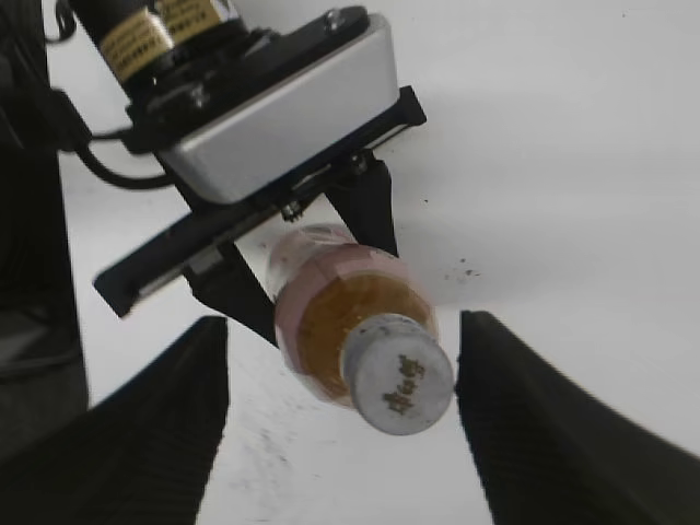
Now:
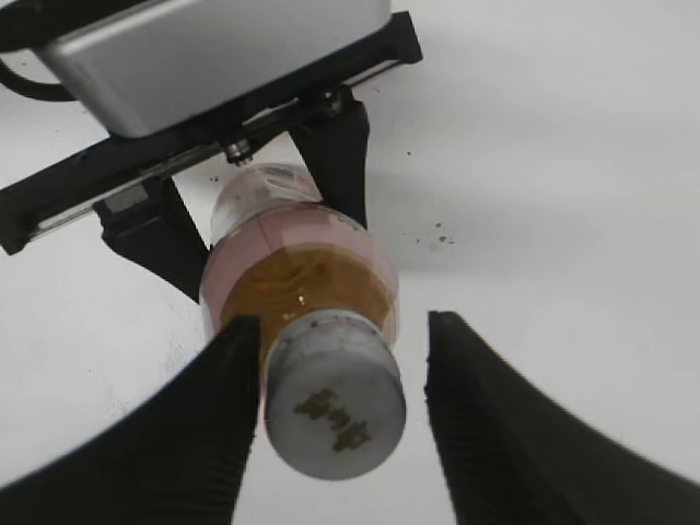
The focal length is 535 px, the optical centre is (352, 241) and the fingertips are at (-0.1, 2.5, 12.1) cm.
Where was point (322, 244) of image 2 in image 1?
[367, 271]
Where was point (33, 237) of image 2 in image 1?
[135, 302]
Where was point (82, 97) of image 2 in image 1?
[192, 180]
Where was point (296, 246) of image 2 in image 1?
[347, 274]
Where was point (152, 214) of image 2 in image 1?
[230, 270]
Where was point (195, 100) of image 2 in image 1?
[274, 169]
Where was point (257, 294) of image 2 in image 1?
[322, 316]
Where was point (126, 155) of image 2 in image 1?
[204, 226]
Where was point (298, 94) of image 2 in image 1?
[331, 161]
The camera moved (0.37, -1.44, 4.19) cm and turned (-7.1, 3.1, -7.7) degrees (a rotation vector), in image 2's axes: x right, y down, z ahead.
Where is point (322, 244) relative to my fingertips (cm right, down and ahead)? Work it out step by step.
Match in image 1: (367, 271)
Lens distortion: small
Corrected for the turn = (367, 271) rotated by (7.1, -3.1, 7.7) degrees = (338, 205)
Disparity in y = 205 - 244 = -39 px
Pixels from centre = 205 - 241 = -36 px
Depth = (focal length × move down - pixels from centre × move ahead) / disparity = (535 × (-1.44) - (-36) × 4.19) / (-39) = (-770.4 - (-150.84)) / (-39) = -619.56 / (-39) = 15.9 cm
Right of the camera = (x - centre x) × depth / focal length = (322 - 352) × 15.9 / 535 = -0.9 cm
Down from the camera = (y - centre y) × depth / focal length = (244 - 241) × 15.9 / 535 = 0.1 cm
From the fingertips = (right, down, depth) - fingertips = (-0.9, 0.1, 15.9) - (-0.1, 2.5, 12.1) = (-0.8, -2.4, 3.8) cm
Would closing now pinch that exact spot? no
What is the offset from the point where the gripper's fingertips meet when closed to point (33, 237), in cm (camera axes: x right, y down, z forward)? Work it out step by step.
Match in image 1: (135, 302)
Lens distortion: small
Corrected for the turn = (135, 302) rotated by (7.1, -3.1, 7.7) degrees = (99, 204)
Disparity in x = 99 - 33 = 66 px
Pixels from centre = 99 - 352 = -253 px
Depth = (focal length × move right - pixels from centre × move ahead) / disparity = (535 × 0.37 - (-253) × 4.19) / 66 = (197.95 - (-1060.07)) / 66 = 1258.02 / 66 = 19.1 cm
Right of the camera = (x - centre x) × depth / focal length = (33 - 352) × 19.1 / 535 = -11.4 cm
Down from the camera = (y - centre y) × depth / focal length = (237 - 241) × 19.1 / 535 = -0.1 cm
From the fingertips = (right, down, depth) - fingertips = (-11.4, -0.1, 19.1) - (-0.1, 2.5, 12.1) = (-11.3, -2.6, 7.0) cm
Would closing now pinch that exact spot? no
